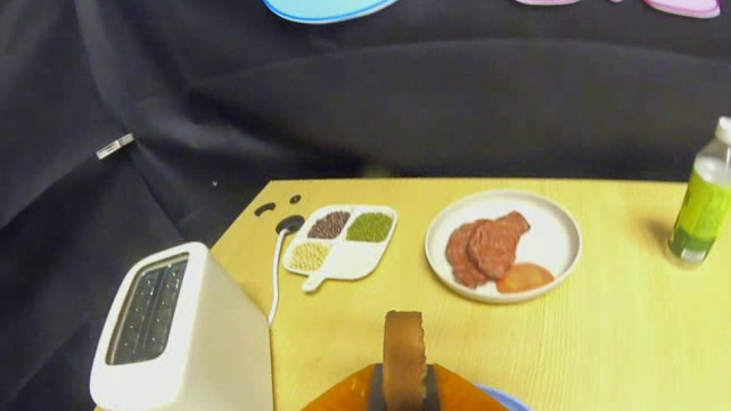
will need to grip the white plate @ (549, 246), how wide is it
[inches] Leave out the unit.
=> 8.0
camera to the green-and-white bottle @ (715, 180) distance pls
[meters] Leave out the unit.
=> 0.291
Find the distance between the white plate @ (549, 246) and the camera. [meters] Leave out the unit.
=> 0.464
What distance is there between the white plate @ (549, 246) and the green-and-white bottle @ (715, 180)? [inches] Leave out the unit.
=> 9.3
